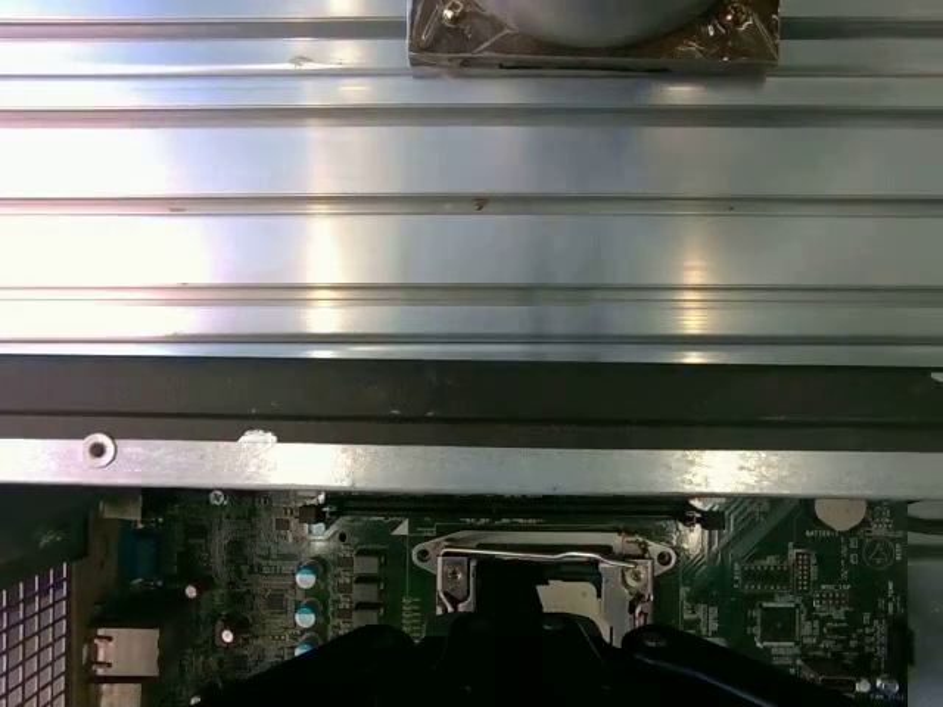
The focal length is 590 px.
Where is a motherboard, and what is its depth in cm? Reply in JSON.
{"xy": [246, 581], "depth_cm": 23.4}
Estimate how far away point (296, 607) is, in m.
0.233
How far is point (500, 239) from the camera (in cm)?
26.6
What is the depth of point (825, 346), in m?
0.266
